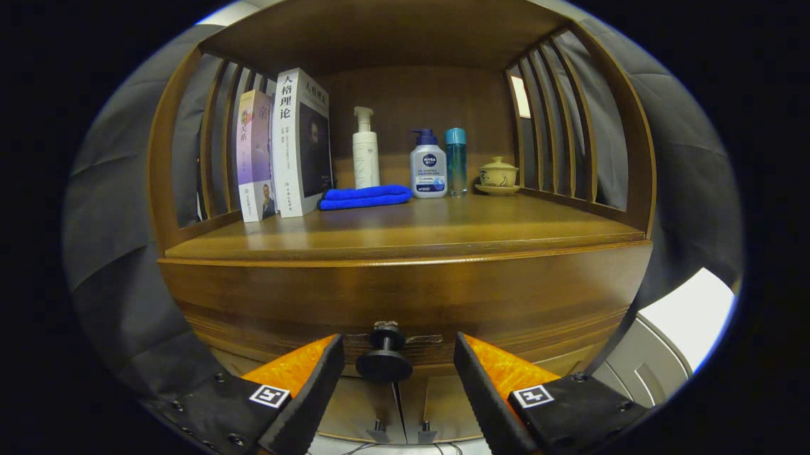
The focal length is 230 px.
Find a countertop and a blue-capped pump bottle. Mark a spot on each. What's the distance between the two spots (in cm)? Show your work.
Countertop: at (405, 230), depth ≈ 19.5 cm
Blue-capped pump bottle: at (427, 167), depth ≈ 36.4 cm
Offset in the image plane ≈ 14.0 cm
Depth offset = 36.4 − 19.5 = 16.9 cm
Straight-line distance = √(offset in the image plane² + depth offset²) = √(14.0² + 16.9²) = 21.9 cm
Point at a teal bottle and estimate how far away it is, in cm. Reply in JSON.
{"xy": [454, 159], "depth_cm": 37.0}
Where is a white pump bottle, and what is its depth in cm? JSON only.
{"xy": [366, 151], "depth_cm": 36.3}
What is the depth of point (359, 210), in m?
0.31
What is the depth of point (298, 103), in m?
0.25
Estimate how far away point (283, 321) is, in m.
0.17
